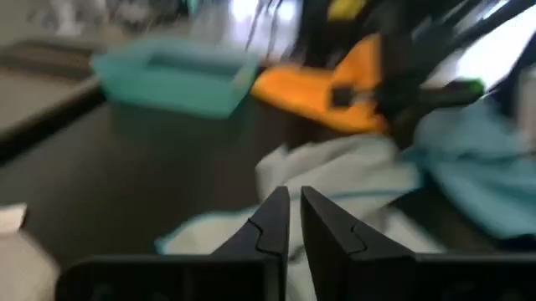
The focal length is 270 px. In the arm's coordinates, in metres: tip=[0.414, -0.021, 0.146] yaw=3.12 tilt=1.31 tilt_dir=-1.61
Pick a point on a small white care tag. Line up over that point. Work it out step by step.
Small white care tag: at (13, 211)
Spot straight below the gripper: below the picture
Error right in the picture ≈ -0.259 m
Error up in the picture ≈ 0.109 m
Picture right, in the arm's axes = (cos(yaw), sin(yaw)) = (cos(3.12), sin(3.12)) = (-1.000, 0.022)
Picture up, in the arm's axes = (-sin(yaw), cos(yaw)) = (-0.022, -1.000)
Move = error right × picture right + error up × picture up = -0.259 × (-1.000, 0.022) + 0.109 × (-0.022, -1.000) = (0.257, -0.115) m
Target = tip + move = (0.414, -0.021) + (0.257, -0.115) = (0.671, -0.136) m
Length of the move = √(0.257² + (-0.115)²) = 0.282 m
Lined up to begin with (within 0.02 m)? 0.282 ≥ 0.02, so no
